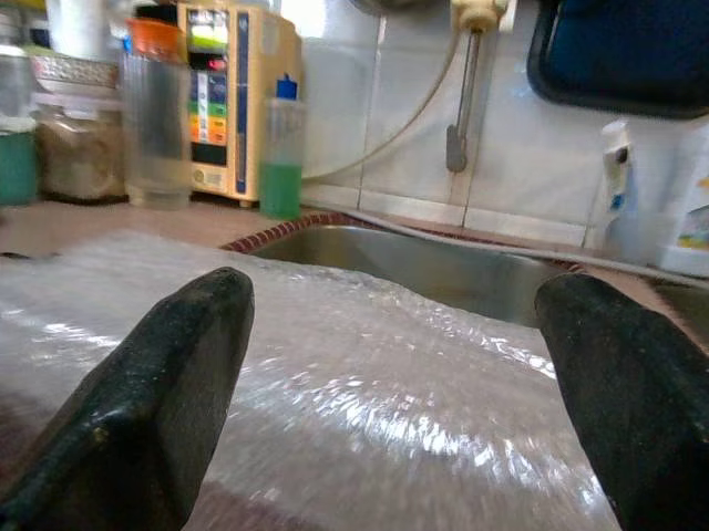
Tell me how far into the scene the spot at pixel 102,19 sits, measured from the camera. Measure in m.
I'd estimate 0.708m.
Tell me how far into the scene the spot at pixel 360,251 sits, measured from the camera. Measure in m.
I'd estimate 0.718m.
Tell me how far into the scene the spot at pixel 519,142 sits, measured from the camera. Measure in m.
I'd estimate 0.693m.
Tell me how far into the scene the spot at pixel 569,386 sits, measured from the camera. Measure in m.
I'd estimate 0.088m.
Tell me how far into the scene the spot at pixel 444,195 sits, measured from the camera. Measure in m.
I'd estimate 0.745m.
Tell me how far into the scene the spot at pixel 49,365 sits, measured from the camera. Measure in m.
I'd estimate 0.273m.
